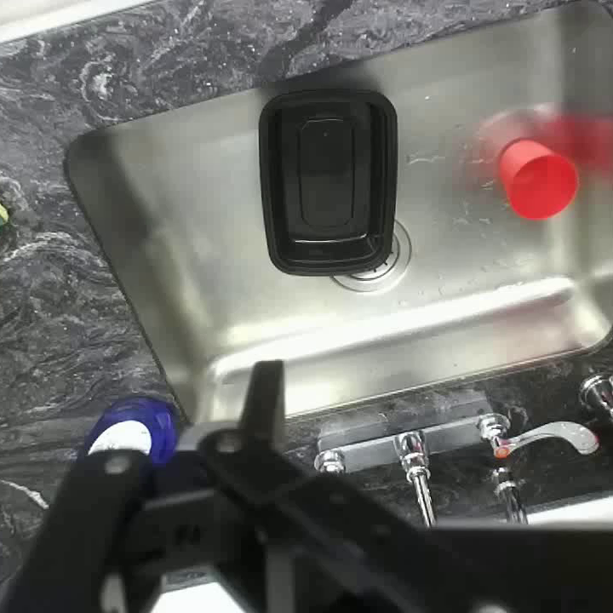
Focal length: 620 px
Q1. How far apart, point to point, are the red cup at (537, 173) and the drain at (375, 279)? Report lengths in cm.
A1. 25.7 centimetres

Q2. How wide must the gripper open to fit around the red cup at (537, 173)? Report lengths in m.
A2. 0.091 metres

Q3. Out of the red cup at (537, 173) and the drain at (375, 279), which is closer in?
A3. The red cup

